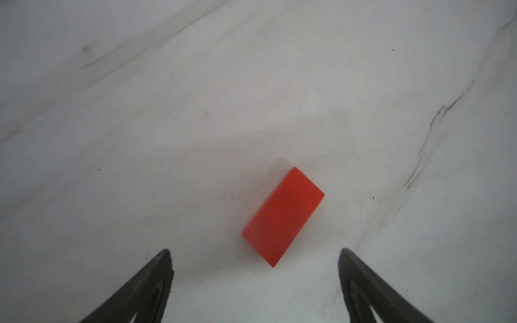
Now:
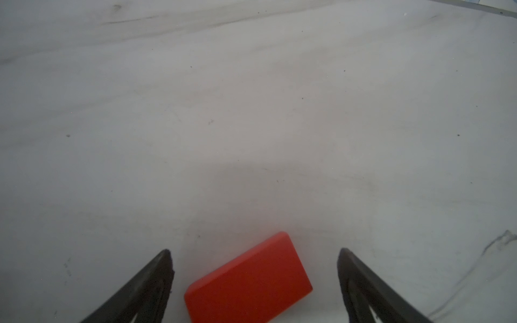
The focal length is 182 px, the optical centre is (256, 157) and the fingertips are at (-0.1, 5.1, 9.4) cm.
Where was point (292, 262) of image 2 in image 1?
[304, 184]
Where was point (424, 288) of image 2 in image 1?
[398, 167]
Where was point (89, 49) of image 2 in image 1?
[80, 94]
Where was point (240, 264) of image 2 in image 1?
[270, 199]
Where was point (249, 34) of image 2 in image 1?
[208, 30]
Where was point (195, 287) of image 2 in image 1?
[245, 227]
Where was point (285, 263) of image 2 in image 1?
[300, 186]
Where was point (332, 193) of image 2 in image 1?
[316, 128]
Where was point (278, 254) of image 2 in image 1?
[293, 183]
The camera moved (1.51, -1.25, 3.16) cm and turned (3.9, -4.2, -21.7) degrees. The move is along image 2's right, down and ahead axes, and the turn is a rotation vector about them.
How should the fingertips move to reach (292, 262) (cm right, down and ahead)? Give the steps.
Match in image 1: (304, 184)
Lens distortion: small, but non-square pixels can throw off triangulation
Estimated depth ≈ 9.9 cm
Right of the camera ≈ 2.0 cm
Down from the camera ≈ 5.4 cm
From the fingertips = (right, down, depth) - fingertips = (2.0, 5.4, 9.9) - (-0.1, 5.1, 9.4) = (2.1, 0.3, 0.5) cm
Between the fingers? maybe
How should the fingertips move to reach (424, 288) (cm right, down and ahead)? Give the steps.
Match in image 1: (398, 167)
Lens distortion: small, but non-square pixels can throw off triangulation
Estimated depth ≈ 11.5 cm
Right of the camera ≈ 10.7 cm
Down from the camera ≈ 7.8 cm
From the fingertips = (right, down, depth) - fingertips = (10.7, 7.8, 11.5) - (-0.1, 5.1, 9.4) = (10.8, 2.7, 2.1) cm
Between the fingers? no
